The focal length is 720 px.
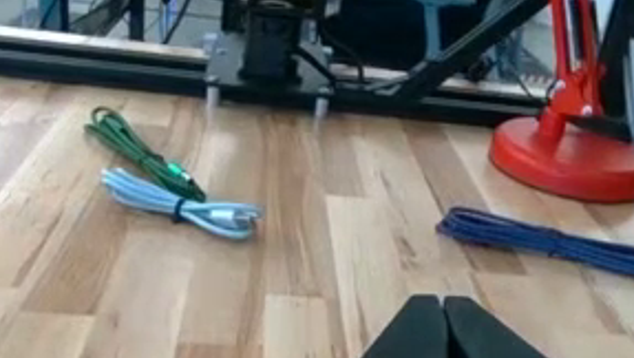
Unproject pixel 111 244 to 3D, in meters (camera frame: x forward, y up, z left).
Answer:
(0.451, -0.041, 0.126)

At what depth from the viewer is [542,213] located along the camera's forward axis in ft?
1.875

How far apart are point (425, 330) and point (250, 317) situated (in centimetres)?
31.4

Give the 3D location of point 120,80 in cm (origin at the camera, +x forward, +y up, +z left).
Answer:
(72.7, 9.6, 19.1)

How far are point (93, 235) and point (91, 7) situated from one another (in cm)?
162.8

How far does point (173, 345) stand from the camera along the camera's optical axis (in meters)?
0.365

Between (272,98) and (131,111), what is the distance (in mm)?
138

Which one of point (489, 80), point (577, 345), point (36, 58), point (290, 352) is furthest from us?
point (489, 80)

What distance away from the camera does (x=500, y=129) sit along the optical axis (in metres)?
0.679

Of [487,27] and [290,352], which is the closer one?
[290,352]

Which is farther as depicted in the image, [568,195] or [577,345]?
[568,195]

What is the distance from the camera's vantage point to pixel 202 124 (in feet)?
2.166

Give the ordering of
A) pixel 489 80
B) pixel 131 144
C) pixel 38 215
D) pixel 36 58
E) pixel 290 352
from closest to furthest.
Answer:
pixel 290 352
pixel 38 215
pixel 131 144
pixel 36 58
pixel 489 80

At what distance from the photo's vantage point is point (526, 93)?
81.8 cm

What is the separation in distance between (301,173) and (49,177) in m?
0.187

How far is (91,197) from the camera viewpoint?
50.6cm

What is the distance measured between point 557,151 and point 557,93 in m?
0.056

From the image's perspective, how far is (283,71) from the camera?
730mm

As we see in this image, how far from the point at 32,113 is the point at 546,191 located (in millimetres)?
449

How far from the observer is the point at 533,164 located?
615mm

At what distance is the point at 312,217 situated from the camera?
51.5 cm

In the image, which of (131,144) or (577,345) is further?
(131,144)

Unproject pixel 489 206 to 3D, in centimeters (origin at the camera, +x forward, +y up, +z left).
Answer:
(56.9, -2.2, -13.9)
